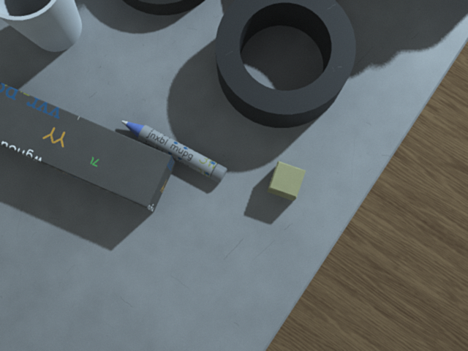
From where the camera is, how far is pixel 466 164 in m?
1.394

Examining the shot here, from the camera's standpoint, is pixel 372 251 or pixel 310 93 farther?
pixel 372 251

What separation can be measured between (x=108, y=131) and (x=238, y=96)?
11.0 cm

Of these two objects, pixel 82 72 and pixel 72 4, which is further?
pixel 82 72

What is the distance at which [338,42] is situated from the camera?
0.492 meters

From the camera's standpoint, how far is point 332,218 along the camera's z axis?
0.518 metres

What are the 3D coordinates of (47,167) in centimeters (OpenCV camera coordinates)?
(-16.4, -0.7, 52.6)

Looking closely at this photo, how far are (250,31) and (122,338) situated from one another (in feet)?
0.940

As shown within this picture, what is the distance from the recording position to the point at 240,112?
52.9 cm

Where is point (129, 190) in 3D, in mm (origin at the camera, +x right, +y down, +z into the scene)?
(-84, 12, 484)

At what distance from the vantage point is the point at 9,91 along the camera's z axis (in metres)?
0.497

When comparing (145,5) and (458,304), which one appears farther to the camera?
(458,304)

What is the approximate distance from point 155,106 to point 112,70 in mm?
51

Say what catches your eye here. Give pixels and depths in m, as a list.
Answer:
- block (286, 180): 0.498 m
- marker (178, 151): 0.513 m

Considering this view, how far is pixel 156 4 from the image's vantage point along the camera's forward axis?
0.523 metres

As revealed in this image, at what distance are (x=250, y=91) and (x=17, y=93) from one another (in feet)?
0.634

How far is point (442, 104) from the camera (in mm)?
1416

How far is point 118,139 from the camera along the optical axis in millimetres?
490
